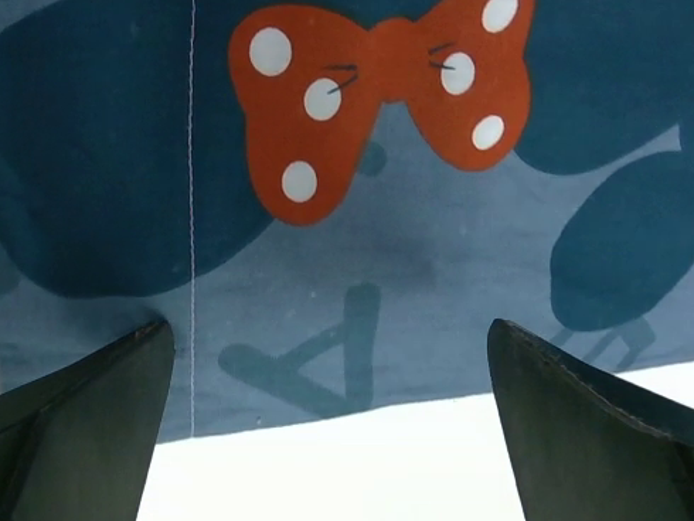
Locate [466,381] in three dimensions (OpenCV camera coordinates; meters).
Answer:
(0.043, 0.044, 0.202)

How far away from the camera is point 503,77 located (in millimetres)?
141

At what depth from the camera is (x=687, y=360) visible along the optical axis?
0.25 metres

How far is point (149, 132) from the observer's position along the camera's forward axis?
4.62 inches

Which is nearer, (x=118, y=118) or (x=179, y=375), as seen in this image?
(x=118, y=118)

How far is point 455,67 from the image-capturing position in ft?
0.44

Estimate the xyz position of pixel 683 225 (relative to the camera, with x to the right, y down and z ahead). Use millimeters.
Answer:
(117, -12, 197)

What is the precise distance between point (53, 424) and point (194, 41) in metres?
0.08

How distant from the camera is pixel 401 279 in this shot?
16.5cm

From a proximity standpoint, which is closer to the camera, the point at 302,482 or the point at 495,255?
the point at 495,255

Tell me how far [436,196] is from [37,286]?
10.4 centimetres

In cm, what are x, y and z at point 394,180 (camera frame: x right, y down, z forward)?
(1.2, -2.1, 14.6)

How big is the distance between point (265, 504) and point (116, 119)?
0.15m

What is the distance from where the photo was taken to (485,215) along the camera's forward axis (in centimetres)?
16.3

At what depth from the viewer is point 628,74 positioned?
0.15 metres

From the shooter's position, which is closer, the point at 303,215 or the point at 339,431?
the point at 303,215

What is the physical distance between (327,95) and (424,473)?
16.5 cm

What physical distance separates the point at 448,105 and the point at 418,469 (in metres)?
0.15

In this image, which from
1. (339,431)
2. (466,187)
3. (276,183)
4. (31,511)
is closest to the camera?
(31,511)

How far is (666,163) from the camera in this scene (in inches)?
6.96

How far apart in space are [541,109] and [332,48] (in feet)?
0.20

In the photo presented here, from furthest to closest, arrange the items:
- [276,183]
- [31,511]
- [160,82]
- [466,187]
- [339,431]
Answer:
[339,431]
[466,187]
[276,183]
[160,82]
[31,511]

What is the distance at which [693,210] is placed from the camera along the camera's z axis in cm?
19.4
